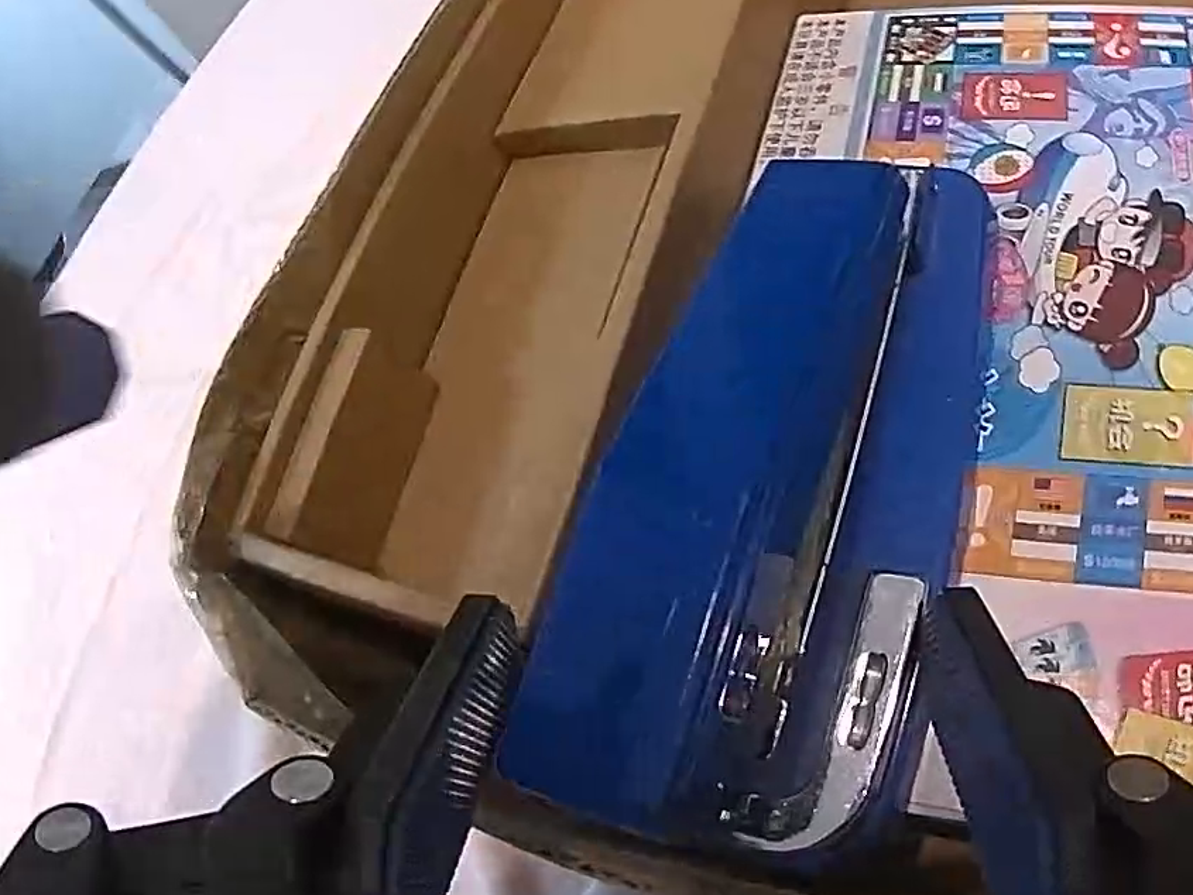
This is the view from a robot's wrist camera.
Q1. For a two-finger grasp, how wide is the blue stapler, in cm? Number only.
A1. 5.5

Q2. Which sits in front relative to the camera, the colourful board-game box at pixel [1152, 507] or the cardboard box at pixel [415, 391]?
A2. colourful board-game box

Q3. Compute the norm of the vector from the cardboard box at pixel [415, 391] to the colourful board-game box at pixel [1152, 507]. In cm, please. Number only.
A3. 15.4

